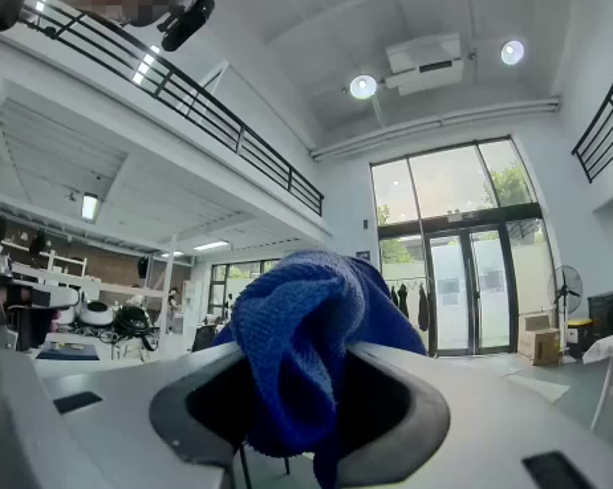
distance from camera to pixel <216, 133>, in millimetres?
Depth: 2393 mm.
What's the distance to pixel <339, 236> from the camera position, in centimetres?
It's 443.5 cm away.
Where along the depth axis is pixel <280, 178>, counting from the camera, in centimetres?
It's roughly 353.6 cm from the lens.
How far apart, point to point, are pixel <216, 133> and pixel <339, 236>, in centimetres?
Estimated: 313.1 cm.
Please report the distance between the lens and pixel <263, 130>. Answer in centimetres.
Roughly 338.7 cm.
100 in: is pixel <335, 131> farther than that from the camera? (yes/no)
Yes.
